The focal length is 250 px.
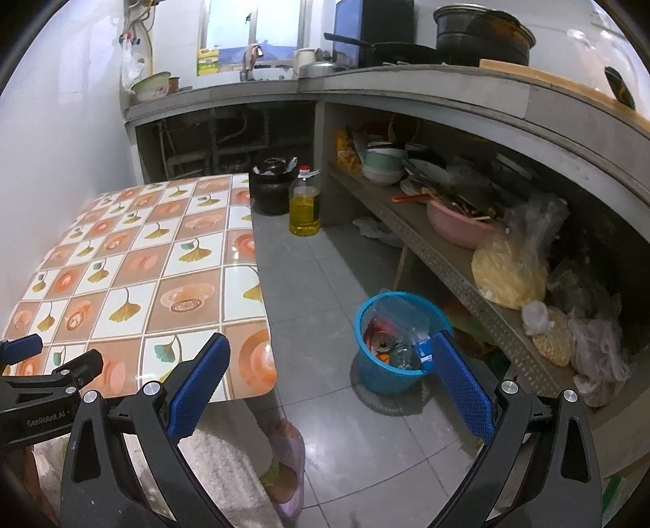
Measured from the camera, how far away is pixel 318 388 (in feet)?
2.163

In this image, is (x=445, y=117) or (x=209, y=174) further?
(x=209, y=174)

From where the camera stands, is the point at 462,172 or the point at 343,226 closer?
the point at 462,172

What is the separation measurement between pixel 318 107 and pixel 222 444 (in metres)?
1.225

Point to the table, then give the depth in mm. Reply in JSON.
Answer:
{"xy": [134, 280], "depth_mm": 282}

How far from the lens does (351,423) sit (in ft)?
1.914

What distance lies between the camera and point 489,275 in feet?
1.515

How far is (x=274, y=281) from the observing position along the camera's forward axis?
992 millimetres

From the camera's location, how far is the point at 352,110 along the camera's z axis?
969 mm

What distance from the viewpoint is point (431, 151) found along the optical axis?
102.9 centimetres

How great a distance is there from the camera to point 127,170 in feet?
2.914

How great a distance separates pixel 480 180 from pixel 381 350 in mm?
595

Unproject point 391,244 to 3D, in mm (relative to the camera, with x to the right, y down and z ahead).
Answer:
(289, -114, 1196)

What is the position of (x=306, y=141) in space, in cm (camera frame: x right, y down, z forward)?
(-16.6, -80.7, 146.5)

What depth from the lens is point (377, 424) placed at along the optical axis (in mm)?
582

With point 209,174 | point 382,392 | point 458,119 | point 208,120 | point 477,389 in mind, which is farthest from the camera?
point 209,174

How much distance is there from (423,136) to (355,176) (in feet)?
1.579

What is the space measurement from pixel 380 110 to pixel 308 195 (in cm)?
54.1
